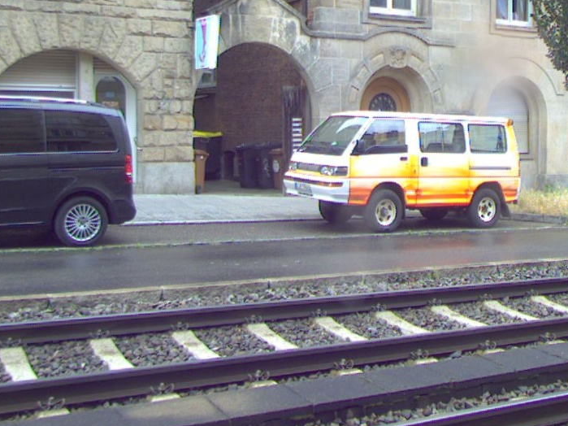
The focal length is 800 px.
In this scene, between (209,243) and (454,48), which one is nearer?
(209,243)

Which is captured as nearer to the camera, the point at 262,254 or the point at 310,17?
the point at 262,254

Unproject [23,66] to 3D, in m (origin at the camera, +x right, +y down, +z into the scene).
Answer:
(-4.90, -2.69, 15.34)

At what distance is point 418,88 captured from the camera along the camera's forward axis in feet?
63.3

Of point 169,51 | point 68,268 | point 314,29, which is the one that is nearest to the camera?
point 68,268

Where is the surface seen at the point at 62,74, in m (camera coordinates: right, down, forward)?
(-4.25, -2.59, 15.67)

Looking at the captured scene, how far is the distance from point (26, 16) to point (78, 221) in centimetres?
566

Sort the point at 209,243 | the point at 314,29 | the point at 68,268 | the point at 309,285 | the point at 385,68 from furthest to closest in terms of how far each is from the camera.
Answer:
the point at 385,68 → the point at 314,29 → the point at 209,243 → the point at 68,268 → the point at 309,285

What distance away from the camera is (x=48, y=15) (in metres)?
15.0

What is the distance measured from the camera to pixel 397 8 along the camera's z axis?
18.9 m

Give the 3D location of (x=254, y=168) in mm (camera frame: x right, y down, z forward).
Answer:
(-693, -1046, 19534)

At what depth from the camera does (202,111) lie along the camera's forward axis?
78.0ft

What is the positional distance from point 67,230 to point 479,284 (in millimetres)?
5573

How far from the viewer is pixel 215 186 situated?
1771cm

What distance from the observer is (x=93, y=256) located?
1097 cm

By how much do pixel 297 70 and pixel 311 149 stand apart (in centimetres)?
513

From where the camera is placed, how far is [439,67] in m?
19.2

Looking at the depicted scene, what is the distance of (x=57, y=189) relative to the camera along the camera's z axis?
1065cm

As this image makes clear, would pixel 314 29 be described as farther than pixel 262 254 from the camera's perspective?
Yes

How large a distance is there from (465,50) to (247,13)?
595 centimetres

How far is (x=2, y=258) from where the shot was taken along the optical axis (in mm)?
9590

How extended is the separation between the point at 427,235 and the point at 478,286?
4953 mm

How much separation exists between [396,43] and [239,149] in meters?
4.53
